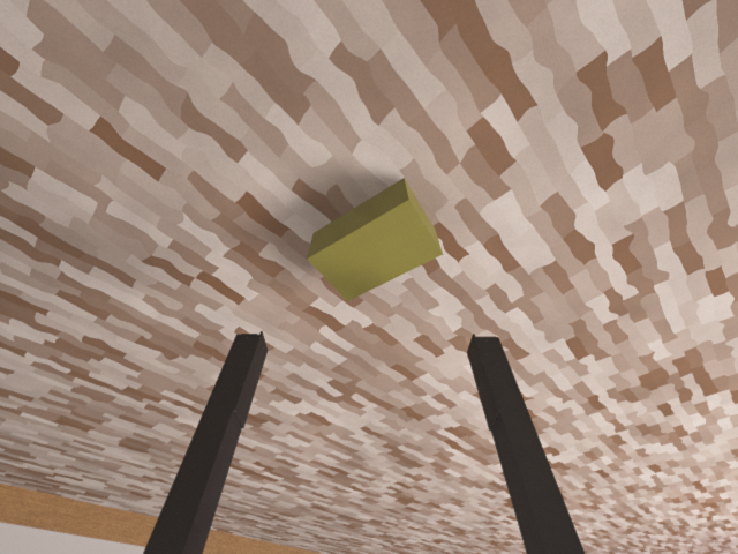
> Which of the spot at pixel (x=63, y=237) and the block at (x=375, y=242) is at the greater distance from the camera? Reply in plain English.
Farther: the spot at pixel (x=63, y=237)
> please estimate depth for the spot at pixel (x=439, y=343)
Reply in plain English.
Maybe 21.4 centimeters.
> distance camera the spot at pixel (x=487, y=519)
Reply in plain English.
Around 46.8 centimeters.
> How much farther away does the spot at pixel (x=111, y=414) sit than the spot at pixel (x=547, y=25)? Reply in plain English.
Estimated 16.3 centimeters.
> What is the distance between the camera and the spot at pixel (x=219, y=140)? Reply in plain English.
The depth is 13.1 centimeters.
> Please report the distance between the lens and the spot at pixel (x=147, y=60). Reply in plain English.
11.4 centimeters from the camera.
